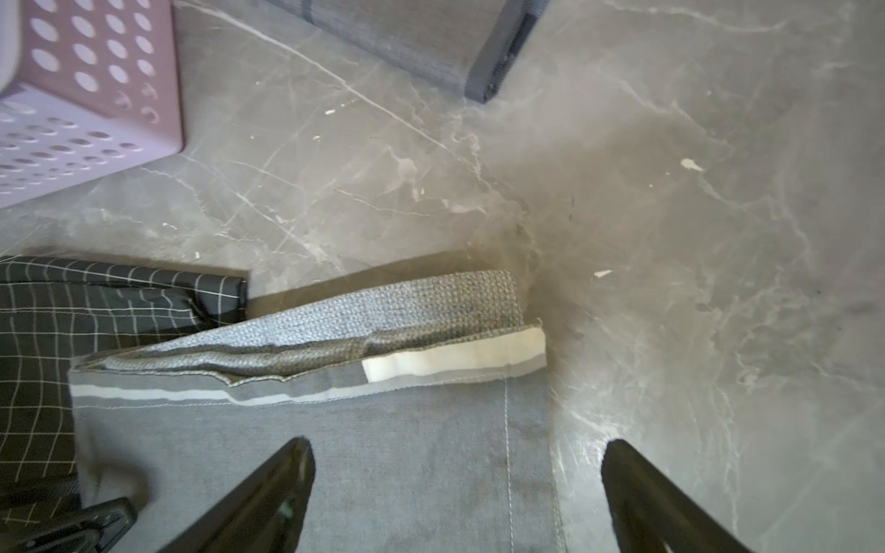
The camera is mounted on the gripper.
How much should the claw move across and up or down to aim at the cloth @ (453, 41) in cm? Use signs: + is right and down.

[+0.1, -12.2]

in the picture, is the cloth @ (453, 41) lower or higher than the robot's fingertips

higher

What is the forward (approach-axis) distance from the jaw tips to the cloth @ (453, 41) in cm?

15.3

